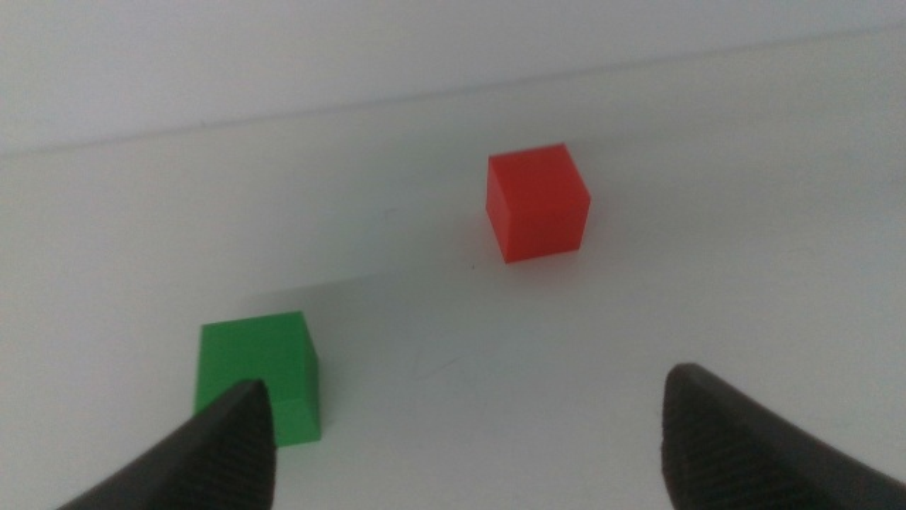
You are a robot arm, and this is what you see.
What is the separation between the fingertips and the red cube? Approx. 281 mm
